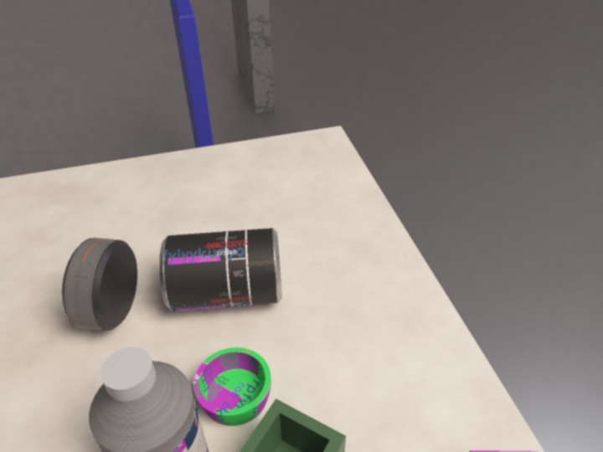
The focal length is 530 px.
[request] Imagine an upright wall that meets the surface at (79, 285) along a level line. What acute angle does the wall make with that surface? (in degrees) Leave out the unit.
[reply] 46
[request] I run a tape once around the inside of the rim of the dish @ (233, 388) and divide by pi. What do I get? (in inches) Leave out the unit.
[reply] 2
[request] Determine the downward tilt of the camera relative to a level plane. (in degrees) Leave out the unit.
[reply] 41
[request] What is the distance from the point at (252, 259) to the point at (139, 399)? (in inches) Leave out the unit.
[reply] 7
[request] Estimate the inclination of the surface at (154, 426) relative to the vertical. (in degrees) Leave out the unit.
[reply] 36
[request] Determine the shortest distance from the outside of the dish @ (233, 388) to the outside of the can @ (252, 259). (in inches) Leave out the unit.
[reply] 2
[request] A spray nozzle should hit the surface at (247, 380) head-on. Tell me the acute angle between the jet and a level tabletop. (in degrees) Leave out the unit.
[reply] 90
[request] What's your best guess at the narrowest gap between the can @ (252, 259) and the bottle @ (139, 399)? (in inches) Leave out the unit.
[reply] 4
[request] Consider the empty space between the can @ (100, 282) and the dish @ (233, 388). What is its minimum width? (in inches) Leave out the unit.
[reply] 4
